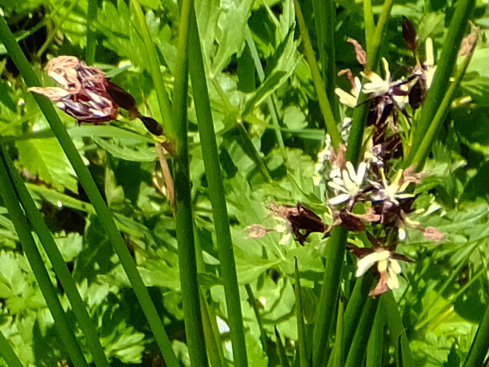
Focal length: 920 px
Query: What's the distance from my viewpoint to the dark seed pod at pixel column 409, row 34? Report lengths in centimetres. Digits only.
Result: 12.3
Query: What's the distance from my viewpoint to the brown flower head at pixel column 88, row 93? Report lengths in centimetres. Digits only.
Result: 10.9
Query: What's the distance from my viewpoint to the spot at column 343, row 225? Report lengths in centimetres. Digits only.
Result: 10.8
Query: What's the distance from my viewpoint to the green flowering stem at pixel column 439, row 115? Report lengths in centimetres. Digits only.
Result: 10.8
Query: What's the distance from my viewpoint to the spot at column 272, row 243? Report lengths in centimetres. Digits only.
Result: 17.6
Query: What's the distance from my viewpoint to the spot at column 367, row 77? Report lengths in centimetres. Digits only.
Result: 10.4
